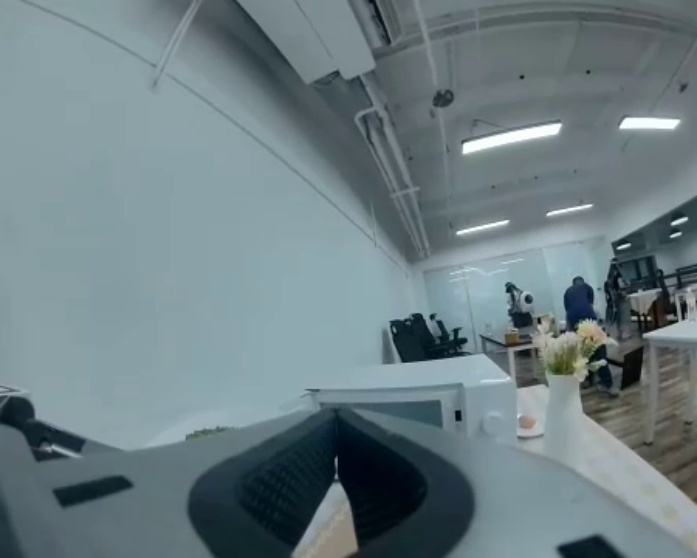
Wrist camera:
The point at x=185, y=185 sits 0.66 m from the camera.
Looking through the camera, the point at x=346, y=323 is about 1.62 m away.
Looking at the point at x=363, y=251 and the point at x=466, y=155, the camera sits closer to the point at x=363, y=251.
